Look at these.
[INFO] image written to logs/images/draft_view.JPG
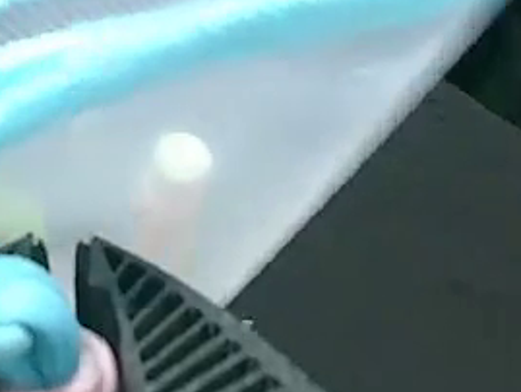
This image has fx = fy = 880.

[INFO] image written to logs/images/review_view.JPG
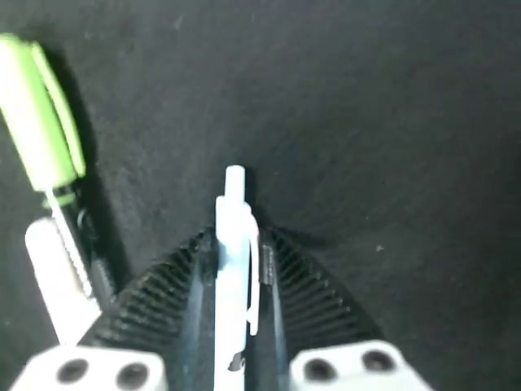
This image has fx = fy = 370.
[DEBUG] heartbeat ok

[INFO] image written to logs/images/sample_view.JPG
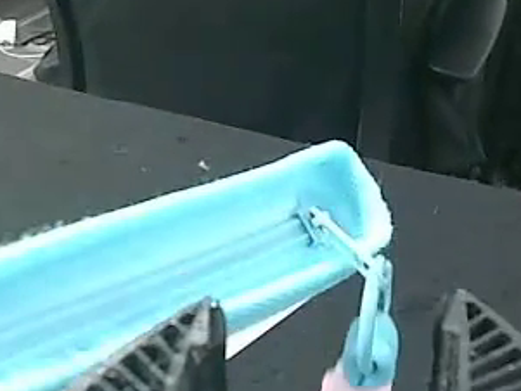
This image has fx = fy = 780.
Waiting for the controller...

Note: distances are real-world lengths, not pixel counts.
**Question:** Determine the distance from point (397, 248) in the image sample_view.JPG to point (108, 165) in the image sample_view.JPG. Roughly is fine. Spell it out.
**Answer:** seven inches

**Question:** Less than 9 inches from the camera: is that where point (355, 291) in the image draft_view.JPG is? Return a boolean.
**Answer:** false

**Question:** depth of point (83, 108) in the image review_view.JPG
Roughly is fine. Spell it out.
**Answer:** four inches

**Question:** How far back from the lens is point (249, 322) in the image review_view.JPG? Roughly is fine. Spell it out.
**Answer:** six inches

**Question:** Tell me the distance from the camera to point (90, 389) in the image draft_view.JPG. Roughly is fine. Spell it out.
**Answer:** four inches

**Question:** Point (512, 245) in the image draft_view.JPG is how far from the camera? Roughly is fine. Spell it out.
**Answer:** sixteen inches

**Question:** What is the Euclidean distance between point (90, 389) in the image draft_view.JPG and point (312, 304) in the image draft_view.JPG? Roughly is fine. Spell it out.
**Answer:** nine inches

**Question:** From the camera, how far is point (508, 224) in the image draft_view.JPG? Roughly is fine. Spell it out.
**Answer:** sixteen inches

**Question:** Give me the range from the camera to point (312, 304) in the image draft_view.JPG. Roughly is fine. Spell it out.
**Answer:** fourteen inches

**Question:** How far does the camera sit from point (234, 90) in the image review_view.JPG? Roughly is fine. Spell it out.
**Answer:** four inches

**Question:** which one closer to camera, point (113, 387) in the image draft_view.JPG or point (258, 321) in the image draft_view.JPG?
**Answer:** point (113, 387) in the image draft_view.JPG

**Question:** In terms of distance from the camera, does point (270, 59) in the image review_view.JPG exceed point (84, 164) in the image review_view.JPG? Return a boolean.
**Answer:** false

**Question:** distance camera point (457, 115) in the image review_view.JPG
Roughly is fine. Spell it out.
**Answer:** four inches

